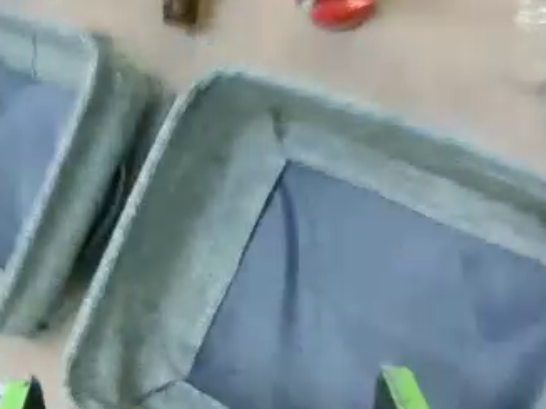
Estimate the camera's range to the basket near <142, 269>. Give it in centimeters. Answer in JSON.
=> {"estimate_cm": 36}
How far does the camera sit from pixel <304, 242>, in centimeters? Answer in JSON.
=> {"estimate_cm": 37}
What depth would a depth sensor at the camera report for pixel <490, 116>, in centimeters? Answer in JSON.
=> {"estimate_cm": 36}
